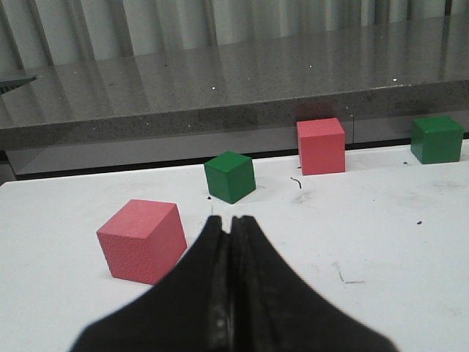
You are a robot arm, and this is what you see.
A rangefinder aimed at the dark ledge at (396, 88) accidentally measured the pink cube at (142, 241) instead. Is the resulting reading for the dark ledge at (396, 88) too low or too high?
Too low.
If a curtain were drawn across the photo starting from the right edge, would the dark ledge at (396, 88) be hidden before the centre is?
Yes.
Picture this frame reflected across its vertical center line. On which side of the green cube at (229, 171), right or left, does the pink cube at (142, 241) land?
Right.
If the camera swivels sideways, in which direction, right or left, does the dark ledge at (396, 88) get centred before it is lost?
Right.
Scanning sideways across the image, starting from which edge, left or right, would the pink cube at (142, 241) turn up sooner?
Left.
